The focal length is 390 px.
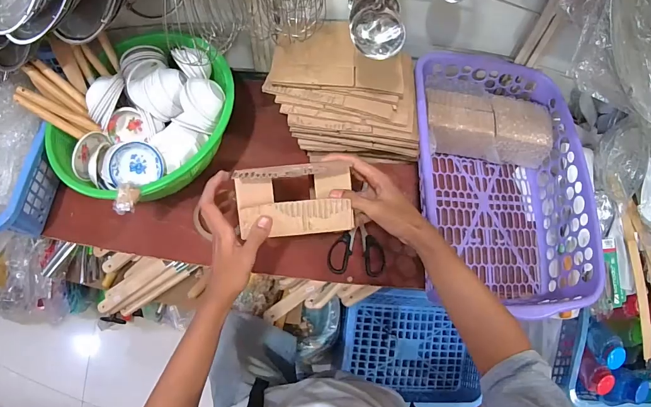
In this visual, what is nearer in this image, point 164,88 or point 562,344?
point 164,88

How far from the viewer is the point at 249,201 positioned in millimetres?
431

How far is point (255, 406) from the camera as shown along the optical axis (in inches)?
20.18

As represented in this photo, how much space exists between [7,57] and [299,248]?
24.50 inches

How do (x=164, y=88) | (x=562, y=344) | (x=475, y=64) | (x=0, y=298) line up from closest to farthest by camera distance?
(x=164, y=88)
(x=475, y=64)
(x=562, y=344)
(x=0, y=298)

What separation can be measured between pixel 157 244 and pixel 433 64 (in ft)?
1.985

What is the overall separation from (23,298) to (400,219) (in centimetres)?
111.6

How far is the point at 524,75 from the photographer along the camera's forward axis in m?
0.684

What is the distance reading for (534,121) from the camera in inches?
25.41

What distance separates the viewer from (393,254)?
0.646 meters

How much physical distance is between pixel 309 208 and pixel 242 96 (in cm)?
41.2

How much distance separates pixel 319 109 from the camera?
1.897ft

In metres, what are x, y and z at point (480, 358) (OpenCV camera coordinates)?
(0.191, 0.184, 0.416)

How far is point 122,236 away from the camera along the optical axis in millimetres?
638

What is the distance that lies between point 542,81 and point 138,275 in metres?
1.056

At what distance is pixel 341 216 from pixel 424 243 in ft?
0.351

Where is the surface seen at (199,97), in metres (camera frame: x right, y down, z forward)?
(-0.190, -0.162, 0.551)

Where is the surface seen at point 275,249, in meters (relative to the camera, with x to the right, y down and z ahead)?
(-0.082, 0.076, 0.635)

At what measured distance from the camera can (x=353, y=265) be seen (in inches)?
24.82

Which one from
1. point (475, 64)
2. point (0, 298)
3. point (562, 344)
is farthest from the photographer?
point (0, 298)

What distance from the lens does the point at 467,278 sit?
420mm
